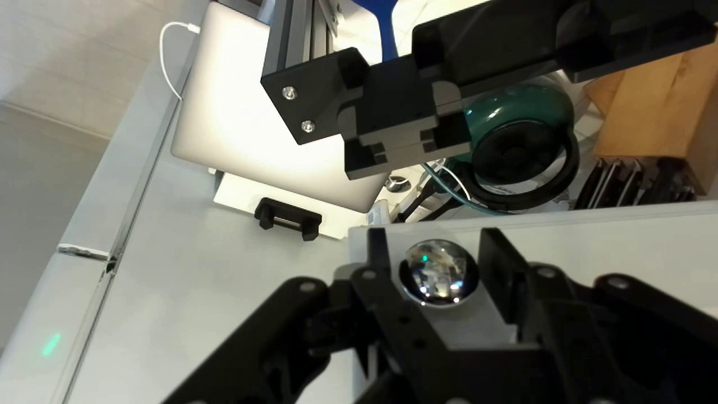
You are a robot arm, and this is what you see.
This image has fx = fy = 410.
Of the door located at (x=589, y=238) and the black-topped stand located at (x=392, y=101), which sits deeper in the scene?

The black-topped stand.

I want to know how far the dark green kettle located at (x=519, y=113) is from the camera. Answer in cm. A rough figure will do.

About 61 cm.

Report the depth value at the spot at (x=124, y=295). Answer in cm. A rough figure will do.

About 68 cm.

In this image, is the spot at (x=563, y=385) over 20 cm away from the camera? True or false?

False.

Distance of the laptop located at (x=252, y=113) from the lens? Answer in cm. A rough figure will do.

About 63 cm.

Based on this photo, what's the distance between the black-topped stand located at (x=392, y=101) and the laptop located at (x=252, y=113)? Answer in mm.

About 379 mm.

